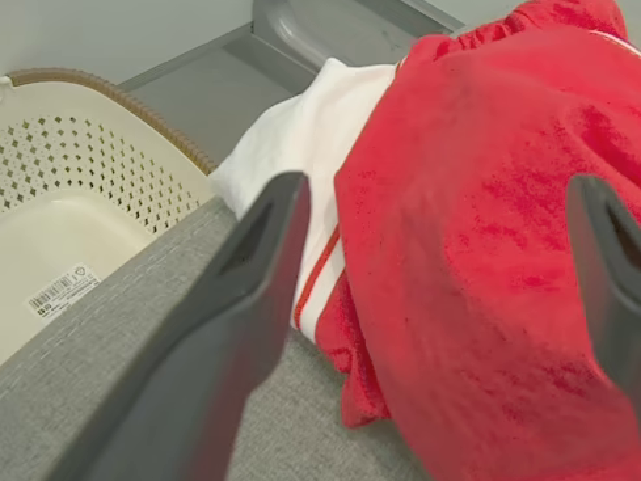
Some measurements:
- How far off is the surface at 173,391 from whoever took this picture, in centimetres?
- Roughly 7.3cm.
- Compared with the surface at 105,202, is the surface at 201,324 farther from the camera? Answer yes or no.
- No.
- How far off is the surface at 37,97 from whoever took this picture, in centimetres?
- Roughly 59.9cm.
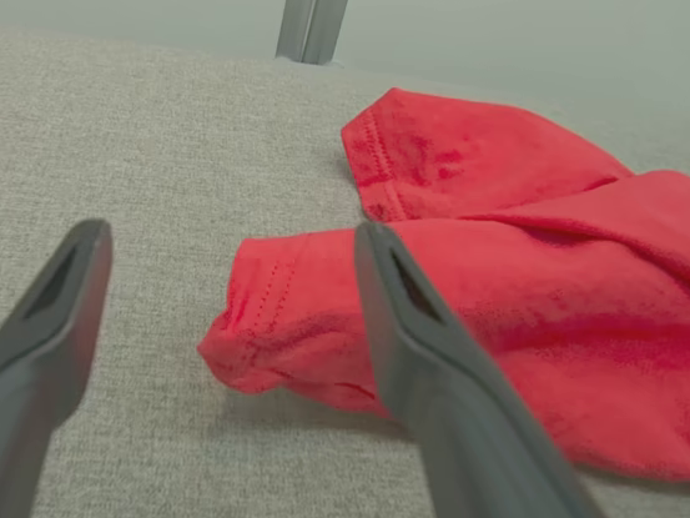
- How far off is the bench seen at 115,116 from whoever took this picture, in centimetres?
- Roughly 29.7cm.
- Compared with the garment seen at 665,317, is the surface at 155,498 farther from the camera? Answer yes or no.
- No.
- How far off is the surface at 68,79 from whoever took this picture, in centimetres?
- Roughly 32.2cm.
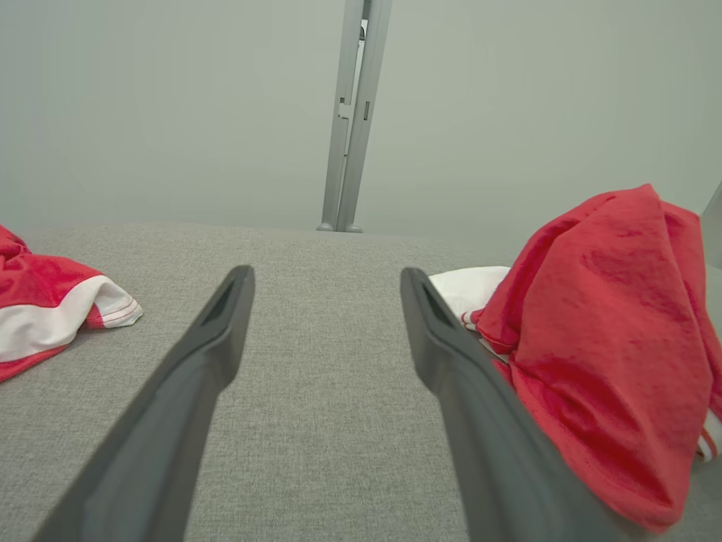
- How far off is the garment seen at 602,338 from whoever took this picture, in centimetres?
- Roughly 21.8cm.
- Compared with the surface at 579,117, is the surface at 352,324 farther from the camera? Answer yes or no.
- No.
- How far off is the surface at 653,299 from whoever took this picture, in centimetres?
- Roughly 22.9cm.
